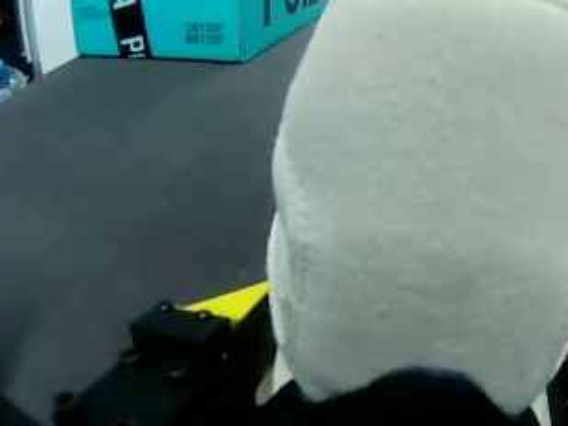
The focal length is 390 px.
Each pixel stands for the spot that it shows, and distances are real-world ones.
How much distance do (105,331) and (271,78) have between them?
265 mm

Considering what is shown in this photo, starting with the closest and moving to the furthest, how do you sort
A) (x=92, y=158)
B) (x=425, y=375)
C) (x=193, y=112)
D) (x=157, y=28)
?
(x=425, y=375) → (x=92, y=158) → (x=193, y=112) → (x=157, y=28)

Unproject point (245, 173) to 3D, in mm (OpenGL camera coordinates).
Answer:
(-22, 22, -222)

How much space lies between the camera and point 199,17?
357 mm

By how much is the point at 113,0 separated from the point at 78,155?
24.7cm

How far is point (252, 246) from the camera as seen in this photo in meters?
0.18

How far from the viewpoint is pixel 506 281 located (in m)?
0.04

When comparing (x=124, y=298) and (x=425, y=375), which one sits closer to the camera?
(x=425, y=375)

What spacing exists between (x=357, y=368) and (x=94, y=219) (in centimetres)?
18.5

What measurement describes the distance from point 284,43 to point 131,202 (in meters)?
0.30

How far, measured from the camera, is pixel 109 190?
21.8cm

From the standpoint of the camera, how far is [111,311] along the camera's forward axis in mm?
152

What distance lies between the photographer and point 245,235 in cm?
18.3

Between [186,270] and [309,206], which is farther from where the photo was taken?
[186,270]

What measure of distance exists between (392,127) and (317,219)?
0.052ft

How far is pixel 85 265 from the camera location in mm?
172

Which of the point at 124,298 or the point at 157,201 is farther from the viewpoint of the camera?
the point at 157,201

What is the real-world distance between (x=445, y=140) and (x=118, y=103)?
0.34 meters

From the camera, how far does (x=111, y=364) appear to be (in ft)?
0.43

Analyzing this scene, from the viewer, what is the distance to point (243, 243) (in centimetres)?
17.9

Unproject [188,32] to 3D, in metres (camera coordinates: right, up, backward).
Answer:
(-0.112, 0.182, -0.372)

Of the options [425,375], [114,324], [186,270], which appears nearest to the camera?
[425,375]

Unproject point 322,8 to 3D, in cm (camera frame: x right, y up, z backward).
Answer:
(4.6, 31.6, -54.3)
